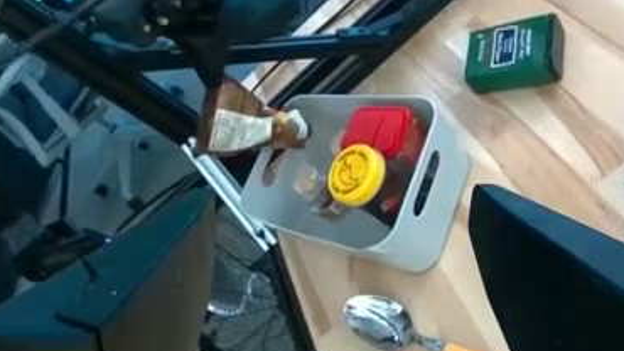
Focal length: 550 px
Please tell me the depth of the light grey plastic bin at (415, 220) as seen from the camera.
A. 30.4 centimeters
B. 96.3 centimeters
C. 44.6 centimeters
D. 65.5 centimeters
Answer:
C. 44.6 centimeters
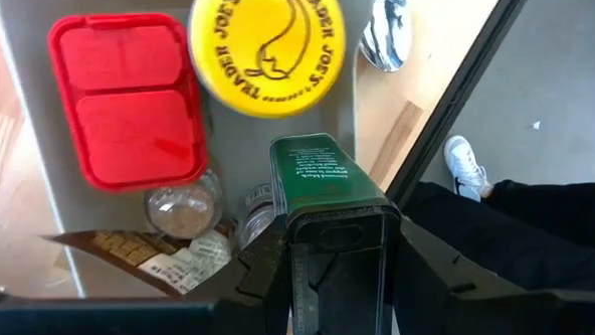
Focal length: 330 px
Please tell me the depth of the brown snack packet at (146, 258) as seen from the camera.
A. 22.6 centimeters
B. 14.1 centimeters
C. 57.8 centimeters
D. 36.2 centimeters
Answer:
B. 14.1 centimeters
